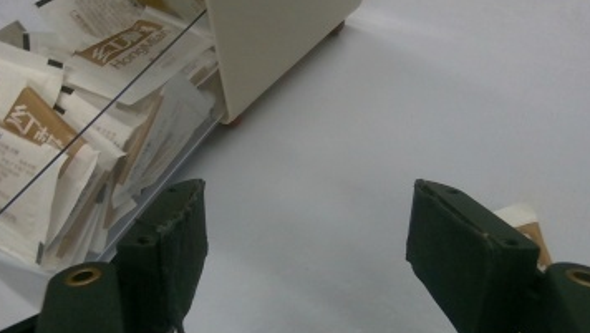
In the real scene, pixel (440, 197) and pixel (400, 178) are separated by 111 mm, point to point.
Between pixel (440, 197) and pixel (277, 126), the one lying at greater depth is pixel (277, 126).
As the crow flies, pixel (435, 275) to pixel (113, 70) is 156 mm.
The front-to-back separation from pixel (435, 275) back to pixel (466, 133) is 130 mm.
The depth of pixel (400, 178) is 197 mm.
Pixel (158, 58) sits 172 mm from the camera.
